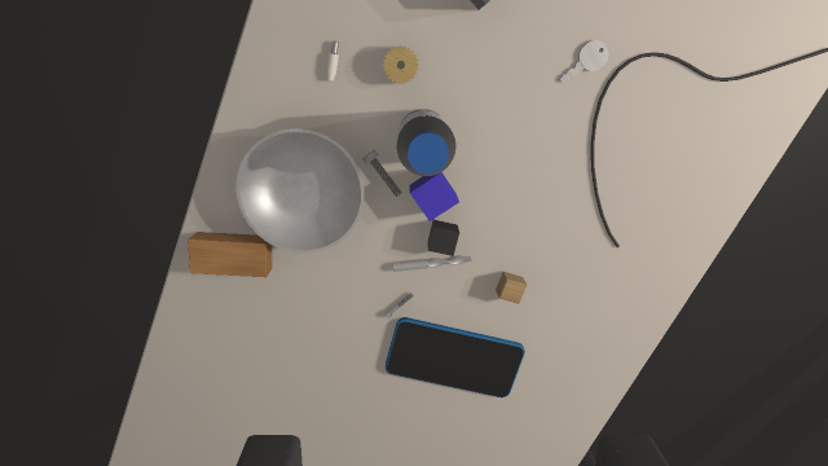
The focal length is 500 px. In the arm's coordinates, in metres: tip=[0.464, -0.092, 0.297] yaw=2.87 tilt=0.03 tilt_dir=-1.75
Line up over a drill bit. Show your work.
Drill bit: at (428, 263)
Going straight down, the gripper lands at: (417, 171)
Gap right in the image: about 0.015 m
Gap up in the image: about -0.111 m
Image right, in the arm's axes = (cos(yaw), sin(yaw)) = (cos(2.87), sin(2.87)) = (-0.963, 0.268)
Image up, in the arm's axes = (-sin(yaw), cos(yaw)) = (-0.268, -0.963)
Move = gap right * image right + gap up * image up = 0.015 * (-0.963, 0.268) + (-0.111) * (-0.268, -0.963) = (0.015, 0.111) m
Goal = tip + move = (0.464, -0.092) + (0.015, 0.111) = (0.479, 0.019) m
Distance to move = sqrt(0.015^2 + 0.111^2) = 0.112 m
Lined up already (within 0.02 m)? 0.112 >= 0.02, so no
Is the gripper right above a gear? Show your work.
Gear: at (395, 60)
Going straight down, the gripper lands at: (417, 171)
Gap right in the image: about -0.020 m
Gap up in the image: about 0.083 m
Image right, in the arm's axes = (cos(yaw), sin(yaw)) = (cos(2.87), sin(2.87)) = (-0.963, 0.268)
Image up, in the arm's axes = (-sin(yaw), cos(yaw)) = (-0.268, -0.963)
Move = gap right * image right + gap up * image up = -0.020 * (-0.963, 0.268) + 0.083 * (-0.268, -0.963) = (-0.003, -0.085) m
Goal = tip + move = (0.464, -0.092) + (-0.003, -0.085) = (0.461, -0.177) m
Distance to move = sqrt((-0.003)^2 + (-0.085)^2) = 0.085 m
Lined up (within 0.02 m)? 0.085 >= 0.02, so no
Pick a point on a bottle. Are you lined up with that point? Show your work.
Bottle: at (424, 143)
Going straight down, the gripper lands at: (417, 171)
Gap right in the image: about 0.003 m
Gap up in the image: about 0.025 m
Image right, in the arm's axes = (cos(yaw), sin(yaw)) = (cos(2.87), sin(2.87)) = (-0.963, 0.268)
Image up, in the arm's axes = (-sin(yaw), cos(yaw)) = (-0.268, -0.963)
Move = gap right * image right + gap up * image up = 0.003 * (-0.963, 0.268) + 0.025 * (-0.268, -0.963) = (-0.010, -0.023) m
Goal = tip + move = (0.464, -0.092) + (-0.010, -0.023) = (0.454, -0.115) m
Distance to move = sqrt((-0.010)^2 + (-0.023)^2) = 0.025 m
Lined up (within 0.02 m)? 0.025 >= 0.02, so no
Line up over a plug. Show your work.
Plug: at (333, 61)
Going straight down, the gripper lands at: (417, 171)
Gap right in the image: about -0.075 m
Gap up in the image: about 0.081 m
Image right, in the arm's axes = (cos(yaw), sin(yaw)) = (cos(2.87), sin(2.87)) = (-0.963, 0.268)
Image up, in the arm's axes = (-sin(yaw), cos(yaw)) = (-0.268, -0.963)
Move = gap right * image right + gap up * image up = -0.075 * (-0.963, 0.268) + 0.081 * (-0.268, -0.963) = (0.051, -0.098) m
Goal = tip + move = (0.464, -0.092) + (0.051, -0.098) = (0.515, -0.190) m
Distance to move = sqrt(0.051^2 + (-0.098)^2) = 0.110 m
Lined up already (within 0.02 m)? 0.110 >= 0.02, so no
